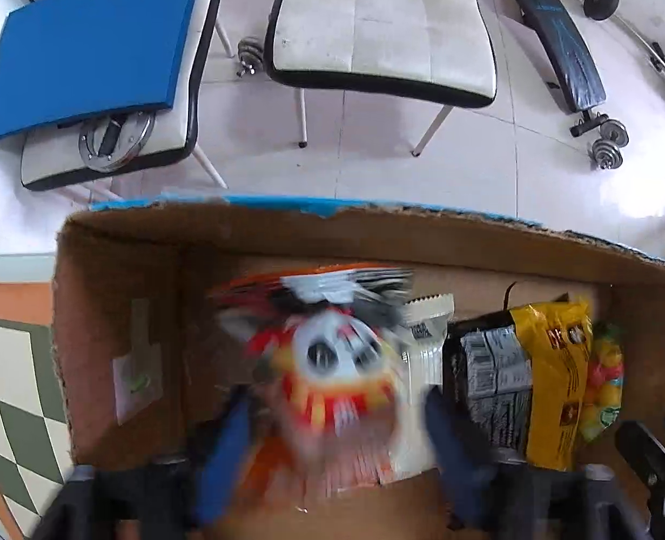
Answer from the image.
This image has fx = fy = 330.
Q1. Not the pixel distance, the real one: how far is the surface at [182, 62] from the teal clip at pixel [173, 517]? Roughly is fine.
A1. not in view

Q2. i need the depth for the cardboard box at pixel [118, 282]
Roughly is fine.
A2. 11cm

